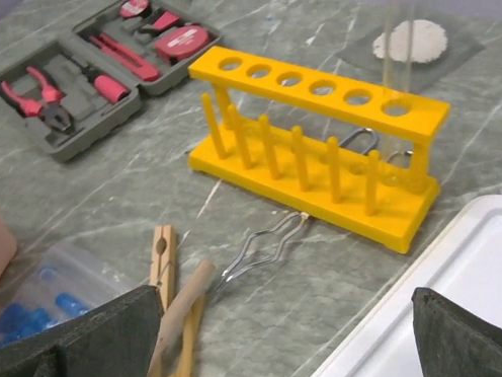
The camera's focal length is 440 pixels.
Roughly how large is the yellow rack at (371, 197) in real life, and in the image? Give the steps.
Actual span ~ 20.9 cm
Edge pixels: (208, 123), (435, 180)
Apparent span = sqrt((435 - 208)**2 + (180 - 123)**2) = 234 px
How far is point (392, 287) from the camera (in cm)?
34.5
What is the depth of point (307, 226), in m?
0.399
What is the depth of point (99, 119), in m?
0.488
